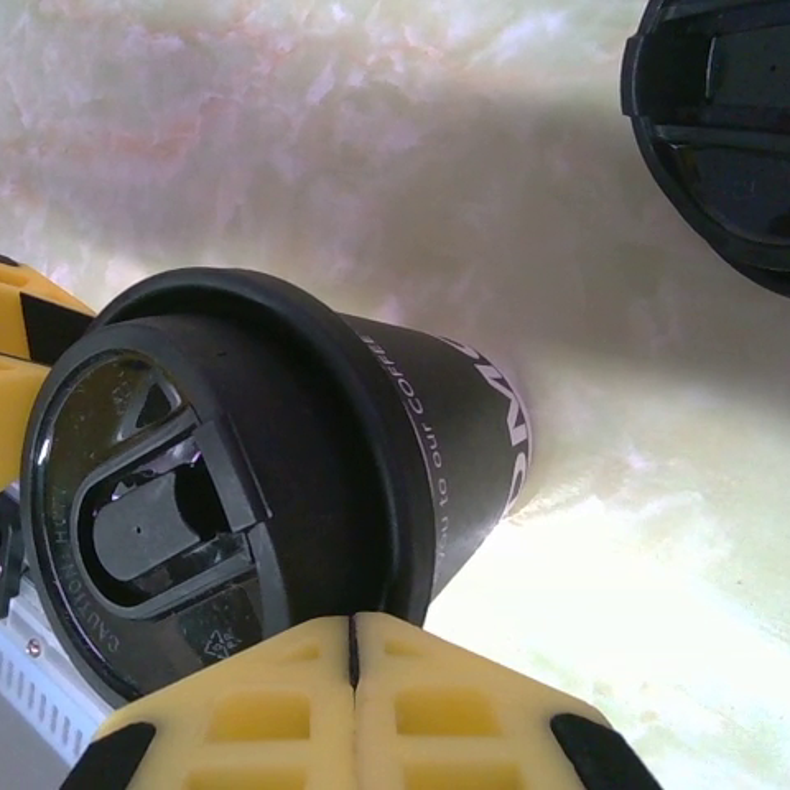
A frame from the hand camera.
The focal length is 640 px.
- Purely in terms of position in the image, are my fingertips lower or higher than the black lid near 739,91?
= lower
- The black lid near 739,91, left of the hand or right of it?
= right
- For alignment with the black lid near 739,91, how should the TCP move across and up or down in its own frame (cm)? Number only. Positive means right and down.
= (7.2, -7.4)
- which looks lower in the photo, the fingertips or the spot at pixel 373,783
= the spot at pixel 373,783
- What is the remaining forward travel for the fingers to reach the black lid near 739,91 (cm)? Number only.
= 6.1
